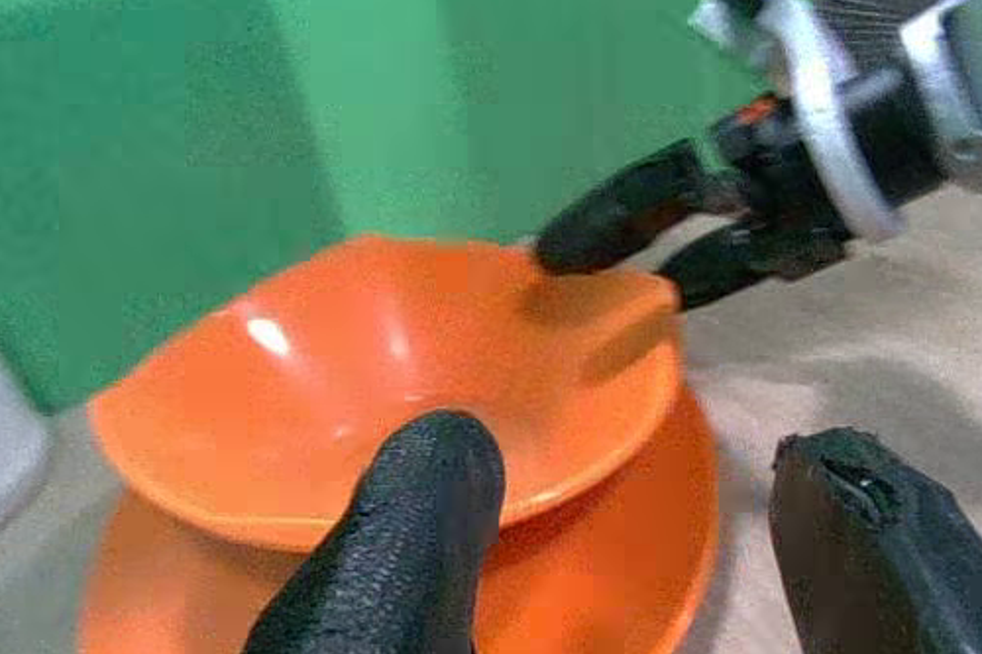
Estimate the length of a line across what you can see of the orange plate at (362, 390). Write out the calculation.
True size ~ 19.0 cm
Opposite edges: (94, 426), (678, 348)
Size in the image = sqrt((678 - 94)**2 + (426 - 348)**2) = 589 px
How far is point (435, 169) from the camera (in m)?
0.443
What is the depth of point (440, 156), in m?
0.441
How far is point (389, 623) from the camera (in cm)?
6.1
